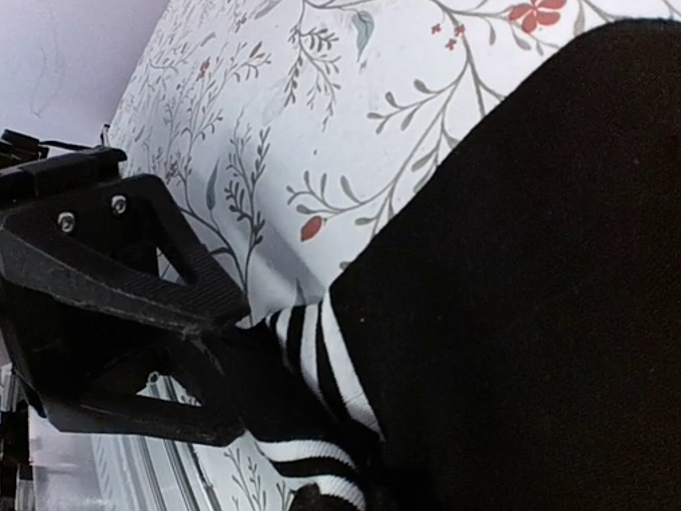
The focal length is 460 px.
Measured from the camera, the point at (540, 95) is 9 centimetres away.
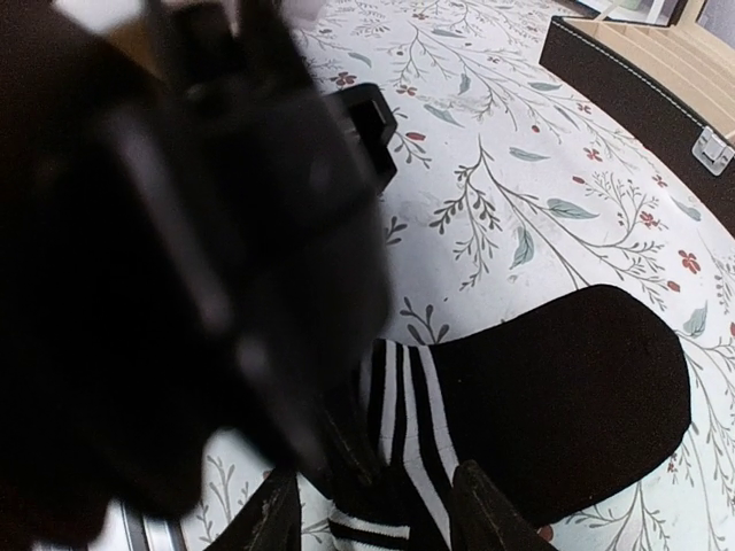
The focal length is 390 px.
Measured from the camera, the point at (570, 282) is 16 centimetres away.
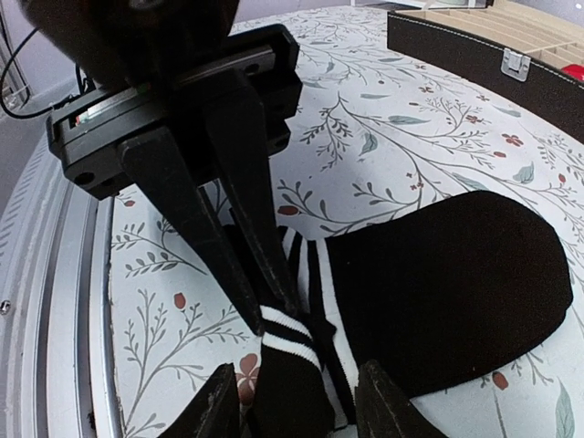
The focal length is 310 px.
Measured from the camera, the point at (540, 320) is 9 centimetres away.
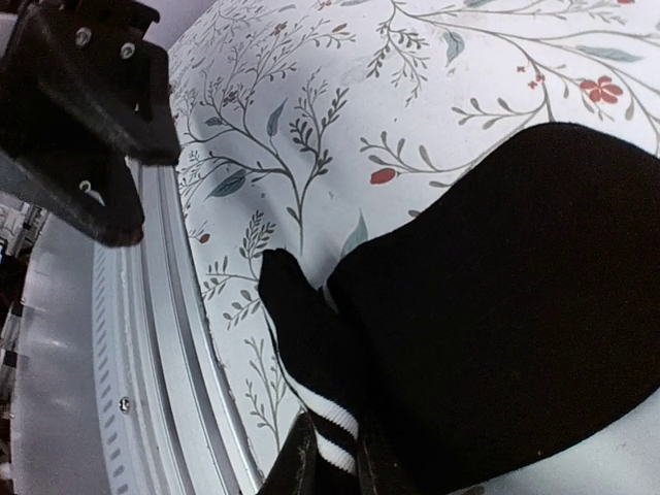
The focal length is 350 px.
Measured from the camera, the point at (355, 235) is 13 centimetres away.
